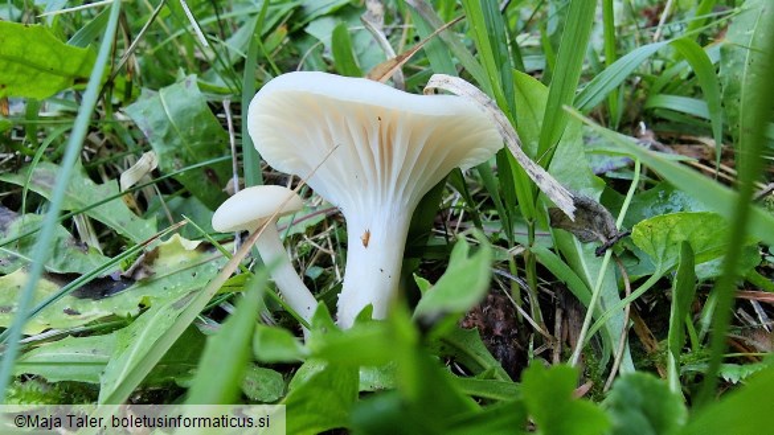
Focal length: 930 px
Input: How wide is the mushroom stem at (372, 262), for grasping purposes, in cm?
Output: approximately 1cm
Input: What is the distance between the mushroom stem at (372, 262) and the broad leaf blade at (185, 138), measured point to point, in cm?
Output: approximately 8cm
Input: How about the white mushroom at (367, 161), does it exceed 7.6cm across?
Output: no
